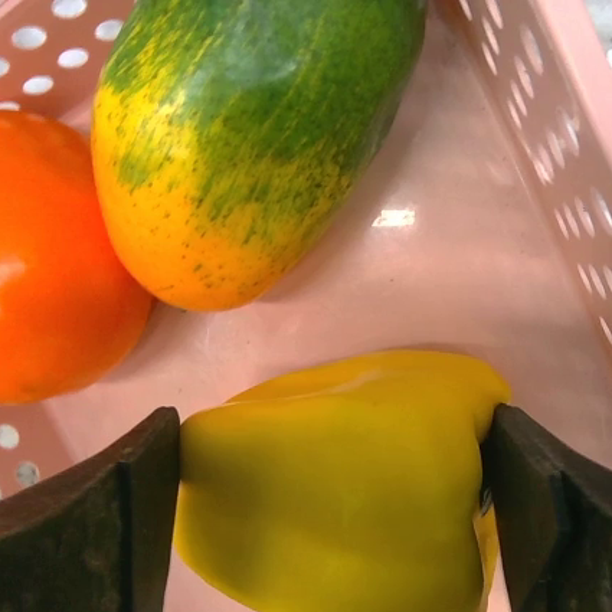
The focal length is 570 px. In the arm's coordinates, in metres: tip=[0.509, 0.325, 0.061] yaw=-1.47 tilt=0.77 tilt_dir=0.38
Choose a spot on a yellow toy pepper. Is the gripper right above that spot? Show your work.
Yellow toy pepper: pixel (336, 504)
Spot straight below the gripper: (341, 417)
Offset right in the image ≈ 0.009 m
Offset up in the image ≈ -0.007 m
Image right, in the arm's axes = (cos(yaw), sin(yaw)) = (cos(-1.47), sin(-1.47)) = (0.101, -0.995)
Image up, in the arm's axes = (-sin(yaw), cos(yaw)) = (0.995, 0.101)
Move = offset right × image right + offset up × image up = 0.009 × (0.101, -0.995) + (-0.007) × (0.995, 0.101) = (-0.006, -0.010) m
Goal = tip + move = (0.509, 0.325) + (-0.006, -0.010) = (0.503, 0.315) m
Distance to move = √((-0.006)² + (-0.010)²) = 0.012 m
Lined up (within 0.02 m)? 0.012 < 0.02, so yes
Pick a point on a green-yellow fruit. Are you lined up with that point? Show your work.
Green-yellow fruit: pixel (242, 137)
Spot straight below the gripper: (341, 417)
Offset right in the image ≈ -0.014 m
Offset up in the image ≈ 0.067 m
Image right, in the arm's axes = (cos(yaw), sin(yaw)) = (cos(-1.47), sin(-1.47)) = (0.101, -0.995)
Image up, in the arm's axes = (-sin(yaw), cos(yaw)) = (0.995, 0.101)
Move = offset right × image right + offset up × image up = -0.014 × (0.101, -0.995) + 0.067 × (0.995, 0.101) = (0.065, 0.021) m
Goal = tip + move = (0.509, 0.325) + (0.065, 0.021) = (0.574, 0.346) m
Distance to move = √(0.065² + 0.021²) = 0.068 m
Lined up (within 0.02 m)? 0.068 ≥ 0.02, so no
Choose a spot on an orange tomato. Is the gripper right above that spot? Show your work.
Orange tomato: pixel (5, 274)
Spot straight below the gripper: (341, 417)
Offset right in the image ≈ -0.089 m
Offset up in the image ≈ 0.038 m
Image right, in the arm's axes = (cos(yaw), sin(yaw)) = (cos(-1.47), sin(-1.47)) = (0.101, -0.995)
Image up, in the arm's axes = (-sin(yaw), cos(yaw)) = (0.995, 0.101)
Move = offset right × image right + offset up × image up = -0.089 × (0.101, -0.995) + 0.038 × (0.995, 0.101) = (0.029, 0.092) m
Goal = tip + move = (0.509, 0.325) + (0.029, 0.092) = (0.538, 0.417) m
Distance to move = √(0.029² + 0.092²) = 0.096 m
Lined up (within 0.02 m)? 0.096 ≥ 0.02, so no
